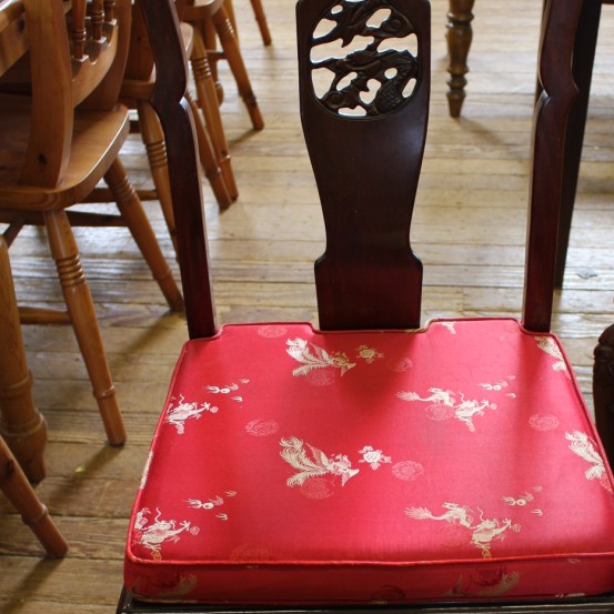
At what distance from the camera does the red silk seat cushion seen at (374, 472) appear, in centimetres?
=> Depth: 152.1 cm.
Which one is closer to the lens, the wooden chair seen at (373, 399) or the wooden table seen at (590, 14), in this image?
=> The wooden chair is in front.
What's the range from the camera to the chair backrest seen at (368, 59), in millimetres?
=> The camera is 1640 mm from the chair backrest seen at (368, 59).
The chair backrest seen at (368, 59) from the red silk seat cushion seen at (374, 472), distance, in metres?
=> My estimate is 0.468 m.
